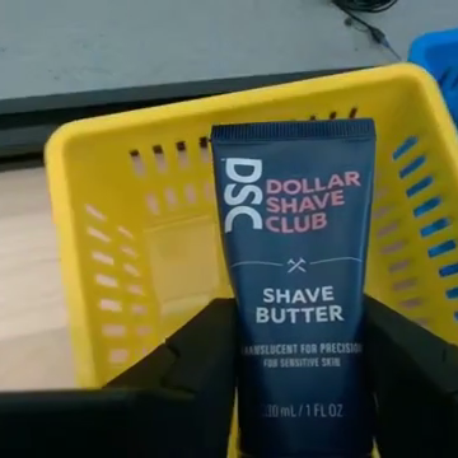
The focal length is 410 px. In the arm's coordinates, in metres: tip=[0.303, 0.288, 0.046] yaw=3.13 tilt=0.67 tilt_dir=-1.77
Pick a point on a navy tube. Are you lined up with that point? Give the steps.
Navy tube: at (290, 266)
Spot straight below the gripper: (290, 306)
Error right in the image ≈ -0.007 m
Error up in the image ≈ 0.005 m
Image right, in the arm's axes = (cos(yaw), sin(yaw)) = (cos(3.13), sin(3.13)) = (-1.000, 0.012)
Image up, in the arm's axes = (-sin(yaw), cos(yaw)) = (-0.012, -1.000)
Move = error right · image right + error up · image up = -0.007 · (-1.000, 0.012) + 0.005 · (-0.012, -1.000) = (0.007, -0.005) m
Goal = tip + move = (0.303, 0.288) + (0.007, -0.005) = (0.310, 0.283) m
Length of the move = √(0.007² + (-0.005)²) = 0.009 m
Lined up (within 0.02 m)? 0.009 < 0.02, so yes
